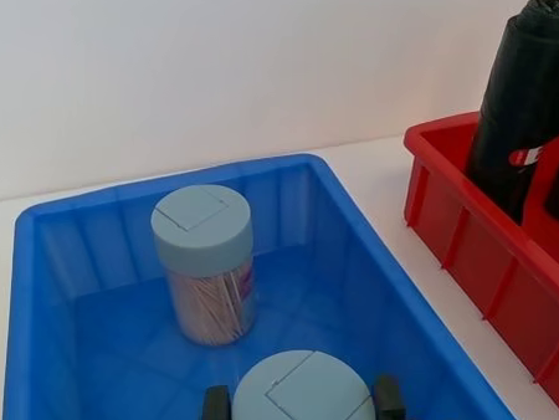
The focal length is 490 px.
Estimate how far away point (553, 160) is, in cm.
38.0
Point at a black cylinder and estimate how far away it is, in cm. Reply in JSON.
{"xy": [543, 68], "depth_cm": 23.2}
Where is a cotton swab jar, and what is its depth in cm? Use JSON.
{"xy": [200, 221], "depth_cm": 22.7}
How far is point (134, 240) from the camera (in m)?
0.286
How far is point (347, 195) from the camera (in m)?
0.273
